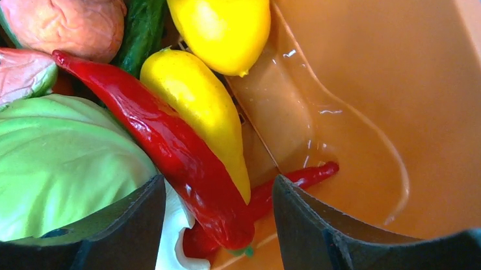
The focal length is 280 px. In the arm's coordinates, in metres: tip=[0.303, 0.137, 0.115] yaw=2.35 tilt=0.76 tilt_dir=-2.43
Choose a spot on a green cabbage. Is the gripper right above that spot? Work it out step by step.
Green cabbage: pixel (45, 160)
Where the gripper would land: (218, 179)
Error right in the picture ≈ -0.072 m
Error up in the picture ≈ 0.017 m
Picture right, in the arm's axes = (cos(yaw), sin(yaw)) = (cos(2.35), sin(2.35)) = (-0.703, 0.711)
Picture up, in the arm's axes = (-sin(yaw), cos(yaw)) = (-0.711, -0.703)
Move = error right × picture right + error up × picture up = -0.072 × (-0.703, 0.711) + 0.017 × (-0.711, -0.703) = (0.039, -0.063) m
Target = tip + move = (0.303, 0.137) + (0.039, -0.063) = (0.342, 0.074) m
Length of the move = √(0.039² + (-0.063)²) = 0.074 m
Lined up (within 0.02 m)? 0.074 ≥ 0.02, so no
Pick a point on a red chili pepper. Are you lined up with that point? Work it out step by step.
Red chili pepper: pixel (201, 246)
Where the gripper would land: (218, 179)
Error right in the picture ≈ -0.010 m
Error up in the picture ≈ -0.057 m
Picture right, in the arm's axes = (cos(yaw), sin(yaw)) = (cos(2.35), sin(2.35)) = (-0.703, 0.711)
Picture up, in the arm's axes = (-sin(yaw), cos(yaw)) = (-0.711, -0.703)
Move = error right × picture right + error up × picture up = -0.010 × (-0.703, 0.711) + (-0.057) × (-0.711, -0.703) = (0.048, 0.033) m
Target = tip + move = (0.303, 0.137) + (0.048, 0.033) = (0.351, 0.170) m
Length of the move = √(0.048² + 0.033²) = 0.058 m
Lined up (within 0.02 m)? 0.058 ≥ 0.02, so no
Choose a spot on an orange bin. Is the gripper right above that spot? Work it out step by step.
Orange bin: pixel (367, 92)
Where the gripper would land: (218, 179)
Error right in the picture ≈ 0.079 m
Error up in the picture ≈ 0.047 m
Picture right, in the arm's axes = (cos(yaw), sin(yaw)) = (cos(2.35), sin(2.35)) = (-0.703, 0.711)
Picture up, in the arm's axes = (-sin(yaw), cos(yaw)) = (-0.711, -0.703)
Move = error right × picture right + error up × picture up = 0.079 × (-0.703, 0.711) + 0.047 × (-0.711, -0.703) = (-0.089, 0.023) m
Target = tip + move = (0.303, 0.137) + (-0.089, 0.023) = (0.214, 0.160) m
Length of the move = √((-0.089)² + 0.023²) = 0.092 m
Lined up (within 0.02 m)? 0.092 ≥ 0.02, so no
